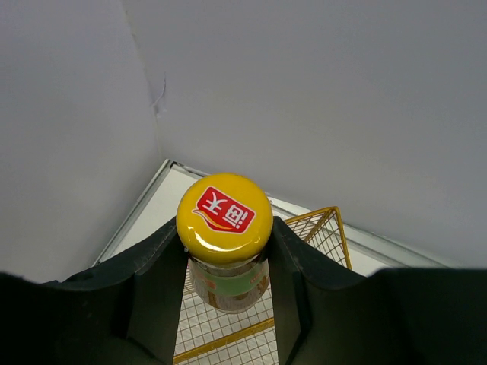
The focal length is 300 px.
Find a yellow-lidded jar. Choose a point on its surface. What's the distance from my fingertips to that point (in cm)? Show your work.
Where the fingertips would meet: at (229, 221), depth: about 14.9 cm
Yellow-lidded jar: at (224, 217), depth: about 11.1 cm
Forward = object depth - fingertip depth = 11.1 - 14.9 = -3.8 cm
Right of the fingertips: about 0.0 cm
Down from the fingertips: about -0.6 cm
Straight-line distance = sqrt(forward^2 + right^2 + down^2) = sqrt((-3.8)^2 + 0.0^2 + (-0.6)^2) = 3.8 cm
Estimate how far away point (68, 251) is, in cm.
43.5
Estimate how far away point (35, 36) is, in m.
0.265
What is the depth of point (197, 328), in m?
0.428
